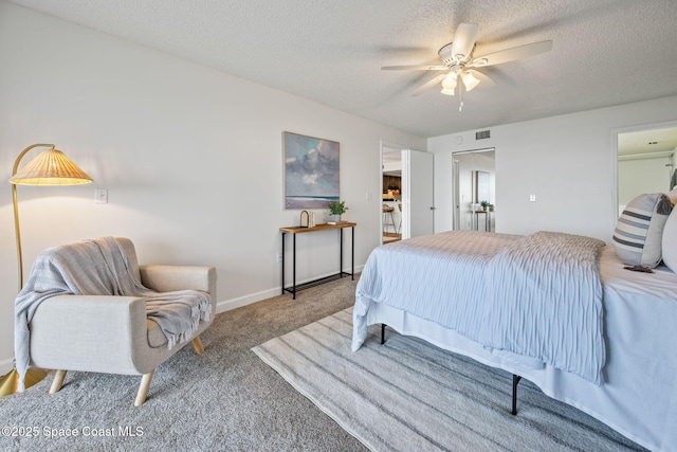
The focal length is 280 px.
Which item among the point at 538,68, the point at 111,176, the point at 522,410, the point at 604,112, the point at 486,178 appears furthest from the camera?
the point at 486,178

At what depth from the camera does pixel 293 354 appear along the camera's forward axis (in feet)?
6.54

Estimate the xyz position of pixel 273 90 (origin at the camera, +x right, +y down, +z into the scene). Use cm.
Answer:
(-73, -152, 311)

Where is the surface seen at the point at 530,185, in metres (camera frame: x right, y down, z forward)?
(2.98, -0.62, 4.30)

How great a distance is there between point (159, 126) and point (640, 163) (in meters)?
9.71

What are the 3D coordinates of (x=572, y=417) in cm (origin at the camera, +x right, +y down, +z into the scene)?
(119, 98, 141)

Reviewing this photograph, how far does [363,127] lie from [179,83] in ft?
8.14

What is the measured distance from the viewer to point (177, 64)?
2453 mm

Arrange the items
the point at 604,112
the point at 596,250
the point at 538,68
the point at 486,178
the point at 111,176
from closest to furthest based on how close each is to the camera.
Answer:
1. the point at 596,250
2. the point at 111,176
3. the point at 538,68
4. the point at 604,112
5. the point at 486,178

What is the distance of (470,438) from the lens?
1.29 m

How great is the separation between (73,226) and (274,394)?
1881 mm

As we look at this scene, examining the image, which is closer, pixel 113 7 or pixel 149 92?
pixel 113 7

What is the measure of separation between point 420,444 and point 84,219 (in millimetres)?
2608

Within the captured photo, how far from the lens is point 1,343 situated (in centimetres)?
179

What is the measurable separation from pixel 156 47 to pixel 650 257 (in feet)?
12.0

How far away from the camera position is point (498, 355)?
1.47 metres

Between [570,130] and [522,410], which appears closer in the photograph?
[522,410]

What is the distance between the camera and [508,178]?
448cm

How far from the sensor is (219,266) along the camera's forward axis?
9.13 ft

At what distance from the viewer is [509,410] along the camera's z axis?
57.3 inches

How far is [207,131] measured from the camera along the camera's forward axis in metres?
2.64

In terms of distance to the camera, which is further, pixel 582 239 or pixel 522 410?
pixel 582 239

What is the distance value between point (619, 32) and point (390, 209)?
672 centimetres
